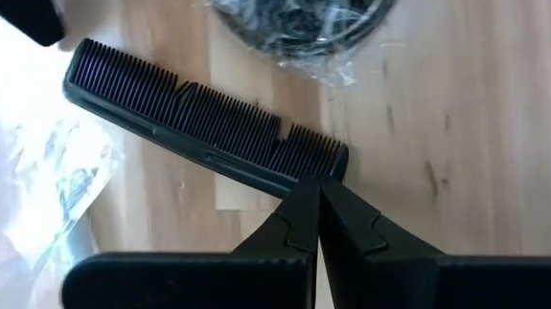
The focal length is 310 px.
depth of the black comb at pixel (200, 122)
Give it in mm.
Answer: roughly 109 mm
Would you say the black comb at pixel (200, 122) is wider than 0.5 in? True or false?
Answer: true
